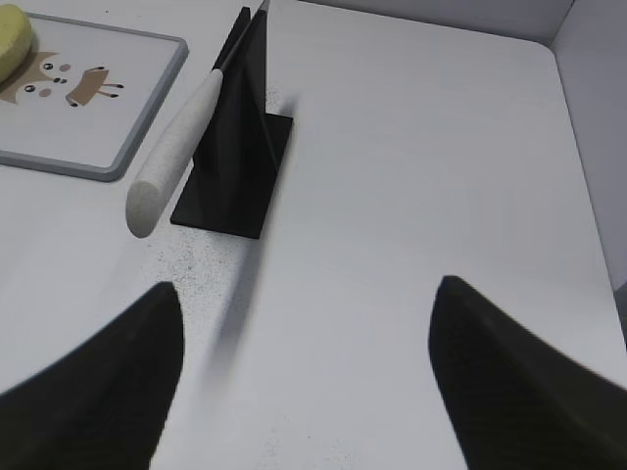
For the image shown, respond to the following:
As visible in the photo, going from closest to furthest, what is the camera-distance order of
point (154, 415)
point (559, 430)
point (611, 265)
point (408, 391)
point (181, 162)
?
point (559, 430)
point (154, 415)
point (181, 162)
point (408, 391)
point (611, 265)

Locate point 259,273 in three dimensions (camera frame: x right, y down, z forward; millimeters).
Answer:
(-46, 46, 391)

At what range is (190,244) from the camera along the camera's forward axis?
403 mm

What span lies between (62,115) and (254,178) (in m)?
0.20

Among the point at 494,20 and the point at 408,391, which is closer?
the point at 408,391

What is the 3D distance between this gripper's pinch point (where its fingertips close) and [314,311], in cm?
25.9

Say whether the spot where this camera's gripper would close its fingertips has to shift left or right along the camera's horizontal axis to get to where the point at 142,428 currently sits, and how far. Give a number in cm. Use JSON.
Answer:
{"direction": "left", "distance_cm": 3.2}

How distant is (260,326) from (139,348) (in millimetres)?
279

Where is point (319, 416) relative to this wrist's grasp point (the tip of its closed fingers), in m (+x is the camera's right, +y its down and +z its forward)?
(0.004, 0.111, 0.208)

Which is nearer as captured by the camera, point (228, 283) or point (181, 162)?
point (181, 162)

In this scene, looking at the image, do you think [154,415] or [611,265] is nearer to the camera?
[154,415]

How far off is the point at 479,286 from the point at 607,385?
34.2 centimetres

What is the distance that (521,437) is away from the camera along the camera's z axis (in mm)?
76

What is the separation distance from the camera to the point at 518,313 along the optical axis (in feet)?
1.28

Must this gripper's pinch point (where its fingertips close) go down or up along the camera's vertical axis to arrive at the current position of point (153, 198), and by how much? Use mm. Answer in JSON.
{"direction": "up", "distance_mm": 35}

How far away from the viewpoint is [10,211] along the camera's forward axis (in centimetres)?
40.6

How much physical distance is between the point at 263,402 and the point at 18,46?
17.16 inches

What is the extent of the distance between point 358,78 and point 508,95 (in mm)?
177

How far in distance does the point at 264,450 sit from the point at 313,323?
95 millimetres

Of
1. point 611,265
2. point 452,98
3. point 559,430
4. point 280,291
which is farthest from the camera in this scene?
point 452,98

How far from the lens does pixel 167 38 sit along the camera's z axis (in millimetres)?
561

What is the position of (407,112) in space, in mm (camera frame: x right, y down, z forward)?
(101, -115, 529)

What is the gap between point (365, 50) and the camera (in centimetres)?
59.3

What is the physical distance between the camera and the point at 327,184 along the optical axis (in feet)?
1.50

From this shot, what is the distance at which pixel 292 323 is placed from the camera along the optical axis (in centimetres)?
36.8

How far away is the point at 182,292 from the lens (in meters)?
0.38

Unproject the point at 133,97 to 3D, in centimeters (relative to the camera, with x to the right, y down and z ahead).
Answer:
(-18.7, -12.3, 49.7)
